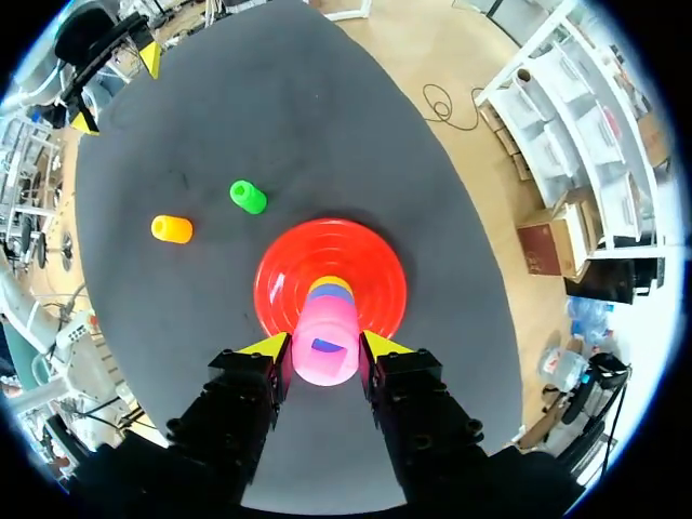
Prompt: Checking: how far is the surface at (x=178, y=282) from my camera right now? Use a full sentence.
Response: The distance from the camera to the surface at (x=178, y=282) comes out to 10.1 inches.

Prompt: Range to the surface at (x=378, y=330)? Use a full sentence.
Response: The distance from the camera to the surface at (x=378, y=330) comes out to 9.3 inches.

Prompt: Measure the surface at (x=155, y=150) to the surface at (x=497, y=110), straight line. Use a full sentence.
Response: The surface at (x=497, y=110) lies at a distance from the surface at (x=155, y=150) of about 59.5 inches.

